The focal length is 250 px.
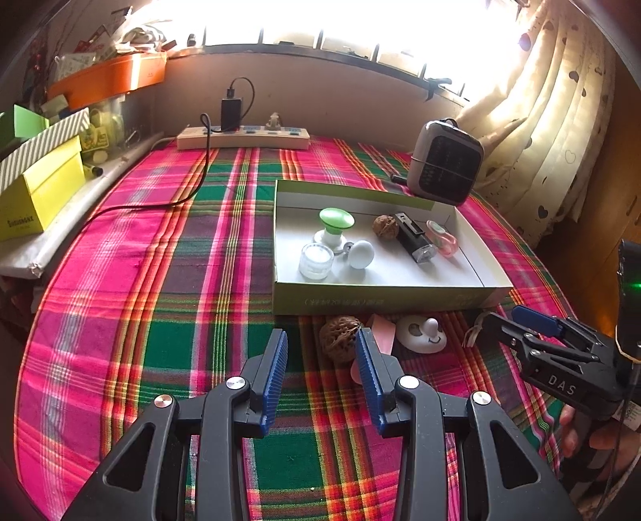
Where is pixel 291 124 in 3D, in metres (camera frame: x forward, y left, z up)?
(0.524, 0.070, 0.360)

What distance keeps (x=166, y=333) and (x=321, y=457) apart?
0.131 metres

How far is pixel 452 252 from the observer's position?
0.846 ft

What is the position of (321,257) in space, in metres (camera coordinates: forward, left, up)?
(0.199, -0.001, 0.012)

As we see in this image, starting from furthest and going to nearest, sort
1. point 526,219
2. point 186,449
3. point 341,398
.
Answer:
point 526,219 > point 341,398 > point 186,449

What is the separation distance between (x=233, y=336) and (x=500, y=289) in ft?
0.795

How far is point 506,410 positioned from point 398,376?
6.60 inches

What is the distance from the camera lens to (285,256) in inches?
8.53

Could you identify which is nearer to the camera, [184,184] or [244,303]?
[244,303]

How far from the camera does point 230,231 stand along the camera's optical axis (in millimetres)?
233

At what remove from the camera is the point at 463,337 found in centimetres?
19.3

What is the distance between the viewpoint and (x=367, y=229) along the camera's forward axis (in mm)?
271

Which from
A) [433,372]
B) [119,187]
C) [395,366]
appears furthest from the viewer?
[119,187]

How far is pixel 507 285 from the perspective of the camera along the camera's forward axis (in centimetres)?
20.8

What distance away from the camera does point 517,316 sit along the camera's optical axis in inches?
7.18

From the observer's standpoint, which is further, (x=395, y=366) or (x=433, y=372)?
(x=433, y=372)

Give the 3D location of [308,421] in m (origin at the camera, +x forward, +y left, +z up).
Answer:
(0.130, 0.007, -0.089)

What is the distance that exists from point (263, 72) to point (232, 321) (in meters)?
0.561

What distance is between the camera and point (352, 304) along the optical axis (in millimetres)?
174

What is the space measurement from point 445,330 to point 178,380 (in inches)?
8.40

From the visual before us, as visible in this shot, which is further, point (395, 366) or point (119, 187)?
point (119, 187)

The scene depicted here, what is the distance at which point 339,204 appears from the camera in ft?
0.911

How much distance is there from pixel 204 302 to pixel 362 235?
0.562 feet
